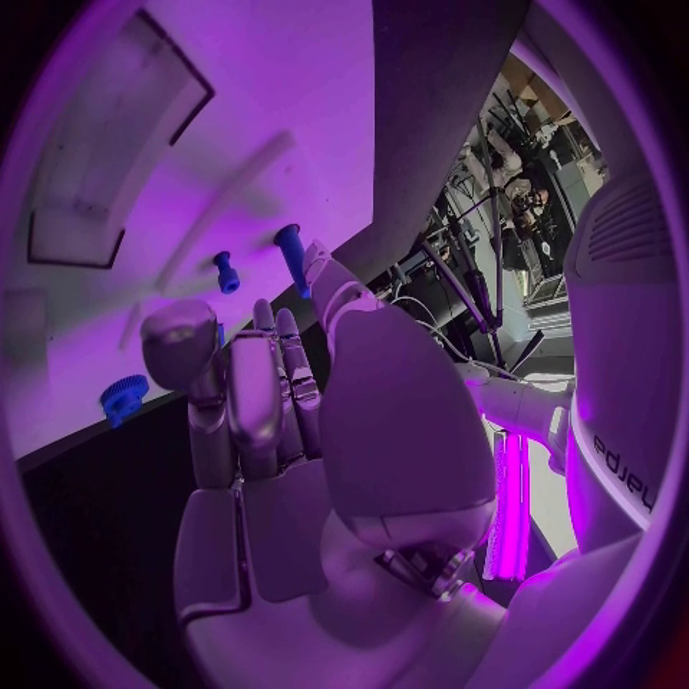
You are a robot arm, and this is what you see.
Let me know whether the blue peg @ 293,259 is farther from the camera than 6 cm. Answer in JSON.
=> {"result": true}
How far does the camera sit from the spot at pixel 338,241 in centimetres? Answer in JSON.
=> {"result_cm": 22.4}
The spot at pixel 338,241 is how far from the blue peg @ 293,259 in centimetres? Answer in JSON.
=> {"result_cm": 11.1}
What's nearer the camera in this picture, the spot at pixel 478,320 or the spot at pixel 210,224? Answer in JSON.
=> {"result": "spot at pixel 210,224"}
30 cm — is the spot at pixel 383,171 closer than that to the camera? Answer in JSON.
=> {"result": true}
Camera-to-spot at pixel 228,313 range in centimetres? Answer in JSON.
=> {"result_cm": 19.2}
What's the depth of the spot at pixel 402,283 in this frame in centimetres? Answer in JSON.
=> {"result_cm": 119.2}
